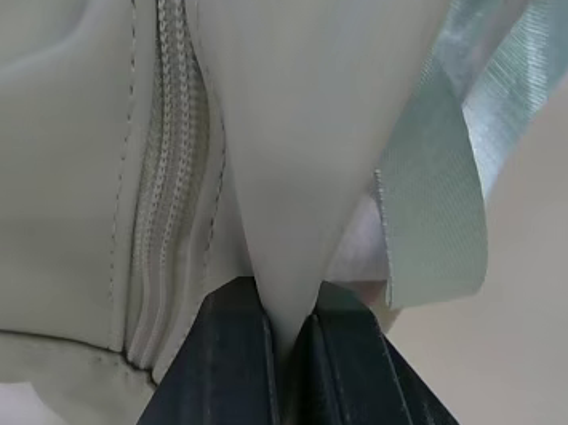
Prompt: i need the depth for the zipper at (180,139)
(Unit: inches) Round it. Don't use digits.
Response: four inches

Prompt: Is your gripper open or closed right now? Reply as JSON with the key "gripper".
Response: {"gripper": "closed"}

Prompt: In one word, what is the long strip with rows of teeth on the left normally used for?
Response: Fastening

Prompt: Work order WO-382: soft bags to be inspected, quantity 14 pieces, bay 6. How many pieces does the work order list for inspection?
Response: The work order lists 14 pieces for inspection.

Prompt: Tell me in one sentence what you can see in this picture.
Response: My dark gripper fingers are at the bottom of the view, next to a pale grey-beige item with a zipper and stitched seams, and a shiny pale green ribbon-like strap is on the right.

